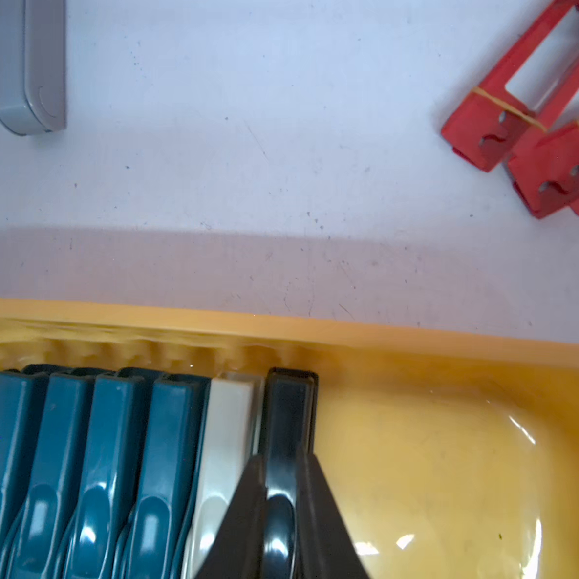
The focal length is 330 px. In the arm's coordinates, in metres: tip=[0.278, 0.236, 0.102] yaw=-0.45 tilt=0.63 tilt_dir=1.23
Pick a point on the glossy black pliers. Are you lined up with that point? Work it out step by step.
Glossy black pliers: at (288, 398)
Where the gripper would land if lowered straight down: (310, 426)
Error right in the picture ≈ -0.011 m
Error up in the picture ≈ 0.011 m
Picture right, in the arm's axes = (cos(yaw), sin(yaw)) = (cos(-0.45), sin(-0.45)) = (0.900, -0.435)
Picture up, in the arm's axes = (-sin(yaw), cos(yaw)) = (0.435, 0.900)
Move = error right × picture right + error up × picture up = -0.011 × (0.900, -0.435) + 0.011 × (0.435, 0.900) = (-0.005, 0.015) m
Goal = tip + move = (0.278, 0.236) + (-0.005, 0.015) = (0.273, 0.251) m
Length of the move = √((-0.005)² + 0.015²) = 0.016 m
Lined up (within 0.02 m)? 0.016 < 0.02, so yes
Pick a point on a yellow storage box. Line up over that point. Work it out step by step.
Yellow storage box: at (542, 359)
Where the gripper would land if lowered straight down: (310, 426)
Error right in the picture ≈ 0.081 m
Error up in the picture ≈ 0.030 m
Picture right, in the arm's axes = (cos(yaw), sin(yaw)) = (cos(-0.45), sin(-0.45)) = (0.900, -0.435)
Picture up, in the arm's axes = (-sin(yaw), cos(yaw)) = (0.435, 0.900)
Move = error right × picture right + error up × picture up = 0.081 × (0.900, -0.435) + 0.030 × (0.435, 0.900) = (0.086, -0.008) m
Goal = tip + move = (0.278, 0.236) + (0.086, -0.008) = (0.364, 0.228) m
Length of the move = √(0.086² + (-0.008)²) = 0.086 m
Lined up already (within 0.02 m)? 0.086 ≥ 0.02, so no
